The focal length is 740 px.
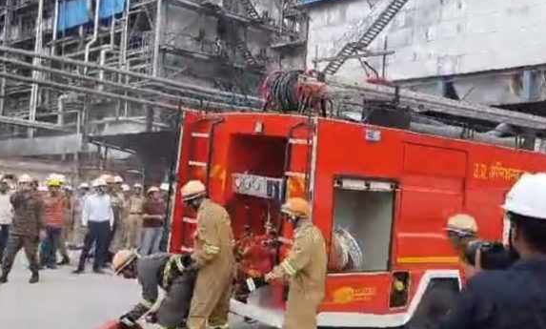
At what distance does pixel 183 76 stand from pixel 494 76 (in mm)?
17918

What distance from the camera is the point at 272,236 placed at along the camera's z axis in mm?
7040

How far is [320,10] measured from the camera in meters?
27.5

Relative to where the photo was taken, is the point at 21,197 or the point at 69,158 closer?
the point at 21,197

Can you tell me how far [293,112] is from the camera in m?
7.34

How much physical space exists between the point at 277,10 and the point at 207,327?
33.9 m

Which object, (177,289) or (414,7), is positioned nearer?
(177,289)

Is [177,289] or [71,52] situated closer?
[177,289]

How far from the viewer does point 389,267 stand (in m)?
6.90

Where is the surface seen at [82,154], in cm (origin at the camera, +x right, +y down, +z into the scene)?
(-651, -36, 2522)

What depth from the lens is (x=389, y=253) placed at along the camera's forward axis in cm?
694

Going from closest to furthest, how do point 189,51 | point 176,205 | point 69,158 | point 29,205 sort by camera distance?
point 176,205 → point 29,205 → point 69,158 → point 189,51

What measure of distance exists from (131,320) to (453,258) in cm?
322

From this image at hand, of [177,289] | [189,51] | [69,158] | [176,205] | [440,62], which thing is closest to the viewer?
[177,289]

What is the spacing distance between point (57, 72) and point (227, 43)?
26.6m

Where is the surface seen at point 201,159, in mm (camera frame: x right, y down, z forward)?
(-730, -49, 7564)

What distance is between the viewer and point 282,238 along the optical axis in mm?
6525

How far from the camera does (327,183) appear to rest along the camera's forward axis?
6349 mm

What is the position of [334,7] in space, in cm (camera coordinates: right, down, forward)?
(225, -572, 2697)

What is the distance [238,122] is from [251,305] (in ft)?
5.71

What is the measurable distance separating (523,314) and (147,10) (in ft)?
111

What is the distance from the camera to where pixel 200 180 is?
24.7ft

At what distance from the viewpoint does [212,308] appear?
6.40 m
